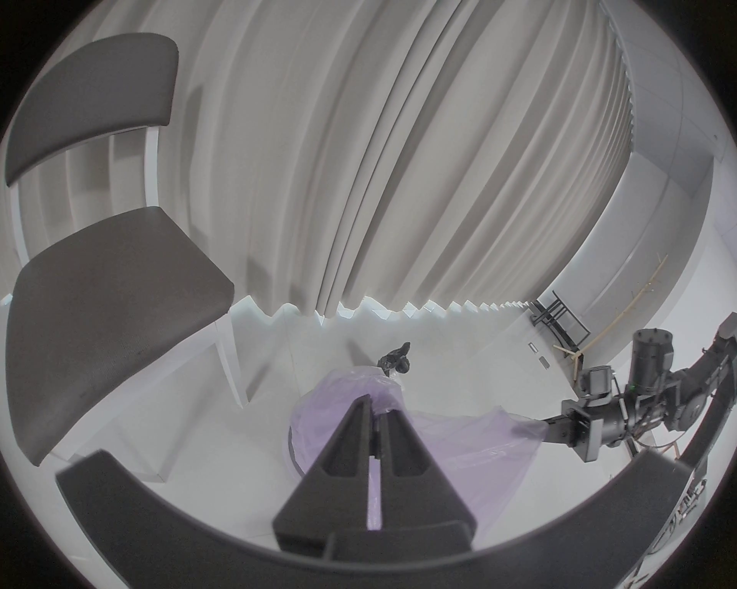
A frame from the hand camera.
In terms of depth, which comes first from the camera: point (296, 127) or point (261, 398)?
Point (296, 127), by the look of it.
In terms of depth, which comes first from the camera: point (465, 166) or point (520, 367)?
Point (465, 166), by the look of it.
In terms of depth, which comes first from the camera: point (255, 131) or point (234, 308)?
Point (255, 131), by the look of it.
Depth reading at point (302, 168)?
Close to 17 inches.
